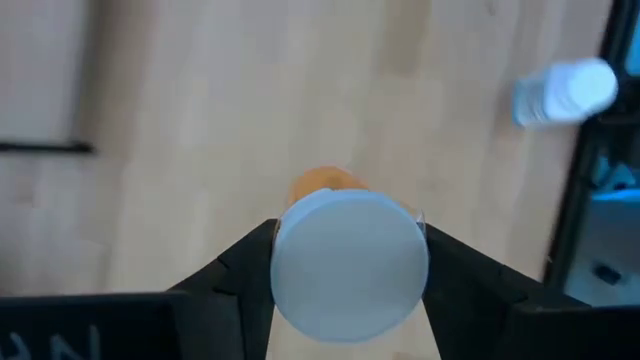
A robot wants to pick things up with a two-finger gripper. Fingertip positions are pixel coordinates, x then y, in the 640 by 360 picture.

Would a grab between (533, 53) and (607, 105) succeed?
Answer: Yes

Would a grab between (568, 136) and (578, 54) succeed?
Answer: Yes

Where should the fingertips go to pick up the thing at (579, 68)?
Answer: [[540, 135], [585, 48]]

